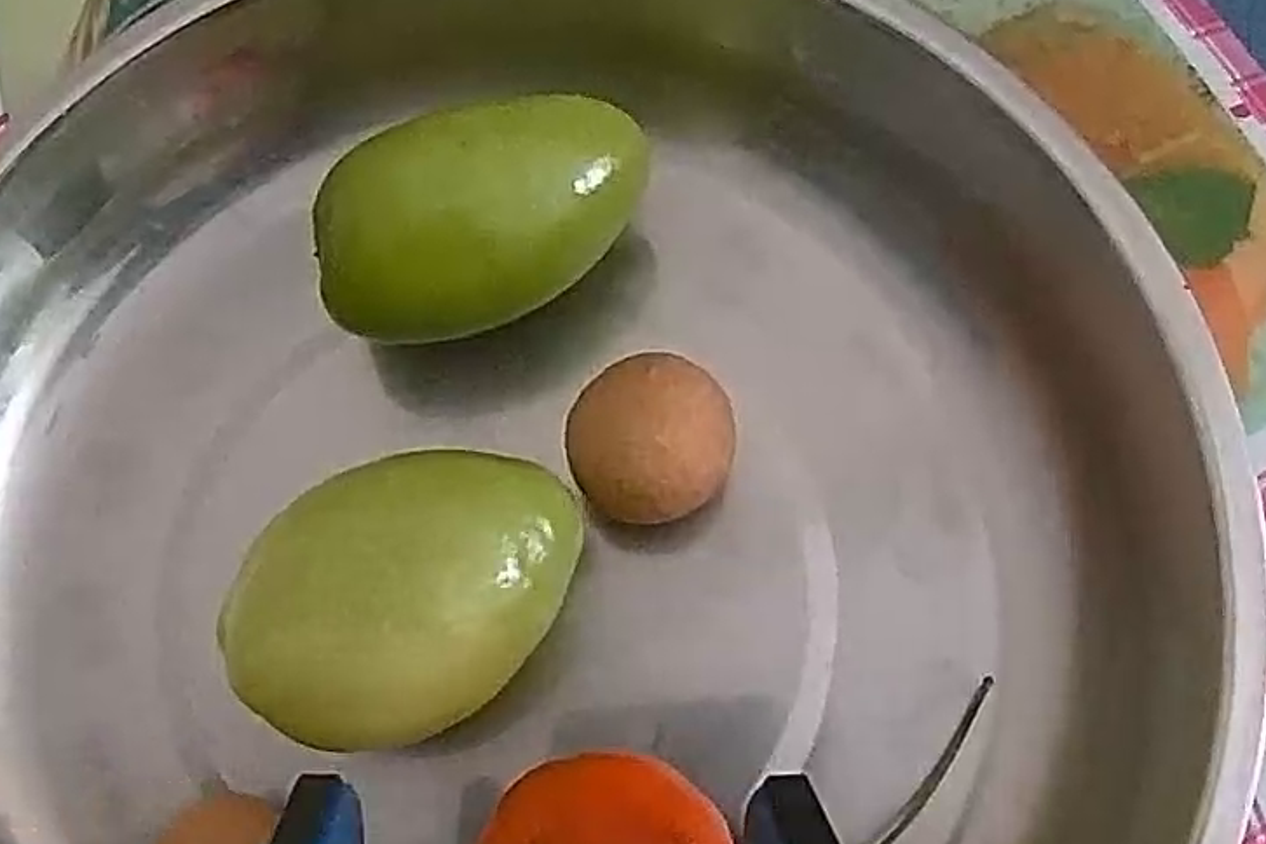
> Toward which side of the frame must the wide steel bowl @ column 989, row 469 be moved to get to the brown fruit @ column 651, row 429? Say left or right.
left
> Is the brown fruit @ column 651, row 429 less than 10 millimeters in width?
nope
